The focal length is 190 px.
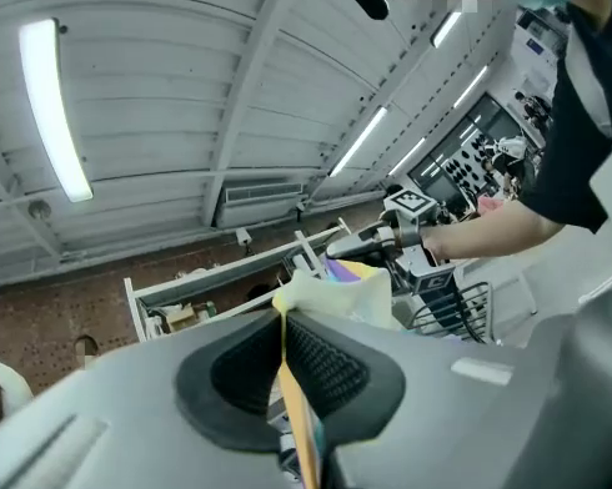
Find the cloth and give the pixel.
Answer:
(300, 428)

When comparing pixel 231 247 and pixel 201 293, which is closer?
pixel 201 293

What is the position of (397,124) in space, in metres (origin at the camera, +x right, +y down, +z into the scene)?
(1.865, -2.268, 3.076)

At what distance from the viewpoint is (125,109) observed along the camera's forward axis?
0.751m

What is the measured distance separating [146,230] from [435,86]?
537.1cm

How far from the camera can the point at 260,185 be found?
7.535 ft

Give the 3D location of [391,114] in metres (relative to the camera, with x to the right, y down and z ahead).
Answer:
(1.544, -2.170, 2.665)

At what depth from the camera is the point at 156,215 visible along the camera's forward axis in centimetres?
188.9

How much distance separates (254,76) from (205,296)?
2292 millimetres

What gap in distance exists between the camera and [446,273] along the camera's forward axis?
0.799ft

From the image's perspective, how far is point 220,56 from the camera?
0.852 metres

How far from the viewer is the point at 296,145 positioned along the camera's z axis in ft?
7.390

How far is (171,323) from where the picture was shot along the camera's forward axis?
122.5 centimetres

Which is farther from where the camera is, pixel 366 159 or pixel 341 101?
pixel 366 159

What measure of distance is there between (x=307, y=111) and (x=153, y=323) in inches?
102.95

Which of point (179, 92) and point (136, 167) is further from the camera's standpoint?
point (136, 167)

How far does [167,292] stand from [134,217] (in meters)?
1.099

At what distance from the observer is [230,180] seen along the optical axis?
84.02 inches
